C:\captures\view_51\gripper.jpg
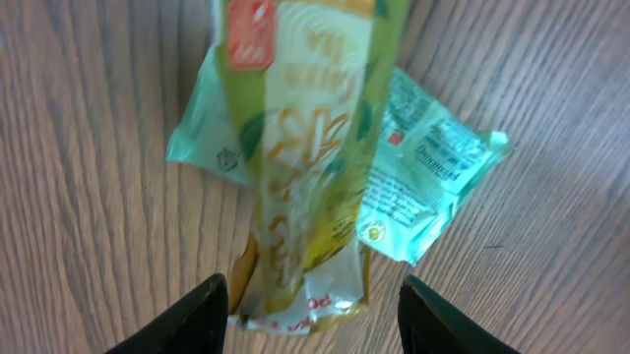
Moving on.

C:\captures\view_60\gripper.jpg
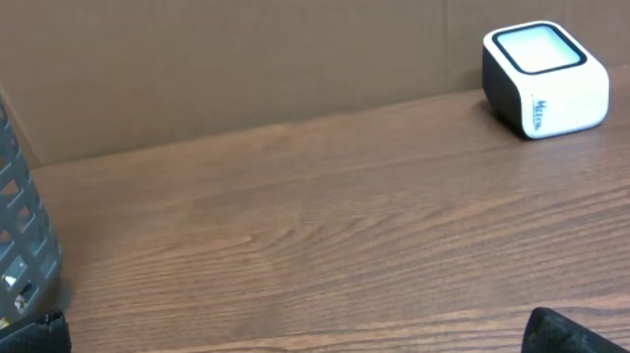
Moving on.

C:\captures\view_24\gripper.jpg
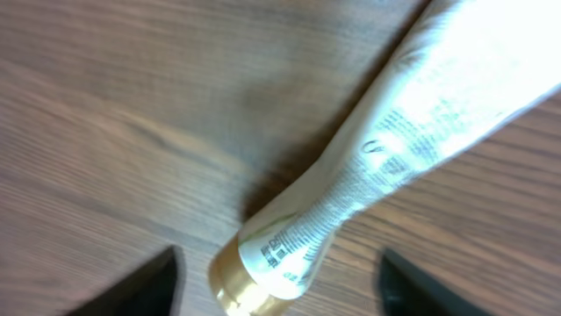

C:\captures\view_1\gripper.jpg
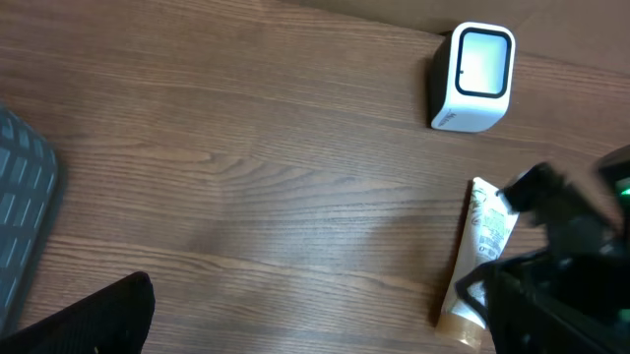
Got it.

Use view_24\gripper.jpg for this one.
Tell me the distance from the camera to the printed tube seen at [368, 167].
12.8 centimeters
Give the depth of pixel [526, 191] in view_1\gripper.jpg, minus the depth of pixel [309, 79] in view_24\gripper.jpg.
10.5 centimeters
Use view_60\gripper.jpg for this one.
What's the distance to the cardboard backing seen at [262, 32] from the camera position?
57.9 centimeters
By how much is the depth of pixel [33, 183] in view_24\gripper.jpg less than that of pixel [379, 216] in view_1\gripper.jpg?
22.3 centimeters
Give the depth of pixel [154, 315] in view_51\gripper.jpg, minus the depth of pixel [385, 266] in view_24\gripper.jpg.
12.3 centimeters
